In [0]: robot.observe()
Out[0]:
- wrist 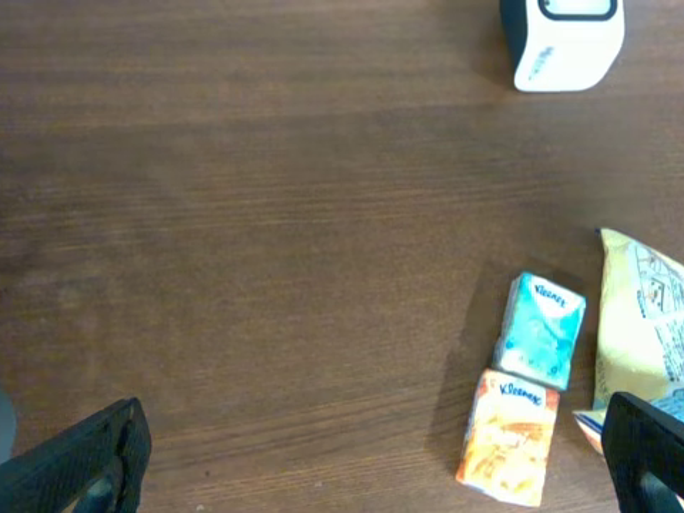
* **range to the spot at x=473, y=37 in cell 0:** 453 millimetres
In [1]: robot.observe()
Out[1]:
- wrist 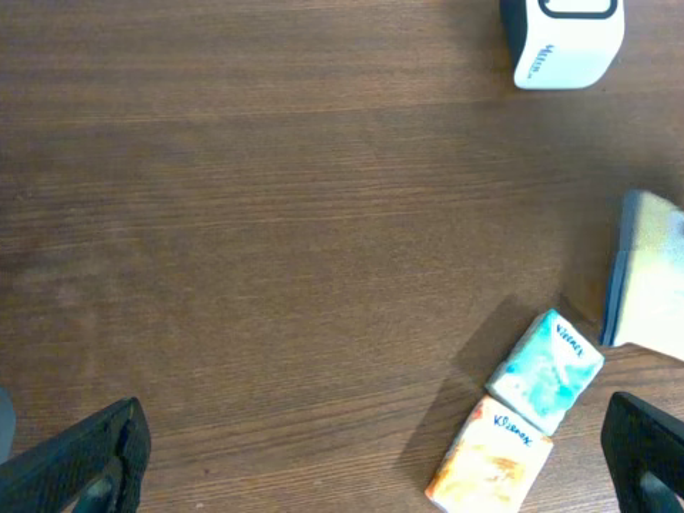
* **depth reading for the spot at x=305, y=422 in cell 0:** 324 millimetres
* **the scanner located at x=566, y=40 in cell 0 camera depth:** 380 millimetres
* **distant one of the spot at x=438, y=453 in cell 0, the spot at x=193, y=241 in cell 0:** The spot at x=193, y=241 in cell 0
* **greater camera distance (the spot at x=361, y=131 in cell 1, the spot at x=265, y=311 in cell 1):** The spot at x=361, y=131 in cell 1
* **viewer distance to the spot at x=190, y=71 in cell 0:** 424 millimetres
